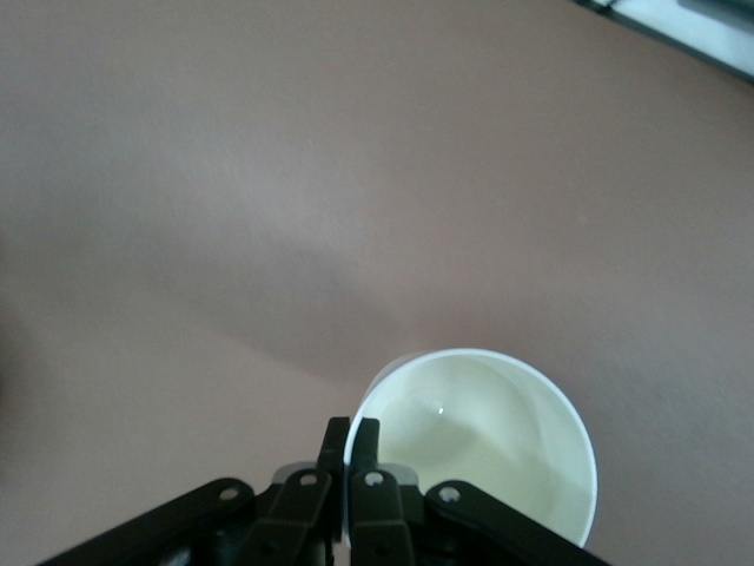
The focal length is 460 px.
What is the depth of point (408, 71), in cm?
28.4
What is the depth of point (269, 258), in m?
0.29
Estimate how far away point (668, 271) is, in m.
0.28
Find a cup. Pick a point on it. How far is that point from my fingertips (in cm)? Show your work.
Where the fingertips would meet: at (352, 460), depth ~ 16.4 cm
Cup: at (473, 415), depth ~ 19.5 cm
Ahead = object depth - fingertip depth = 19.5 - 16.4 = 3.1 cm
Right of the fingertips ~ 5.0 cm
Down from the fingertips ~ -0.8 cm
Straight-line distance = sqrt(ahead**2 + right**2 + down**2) = sqrt(3.1**2 + 5.0**2 + (-0.8)**2) = 5.9 cm
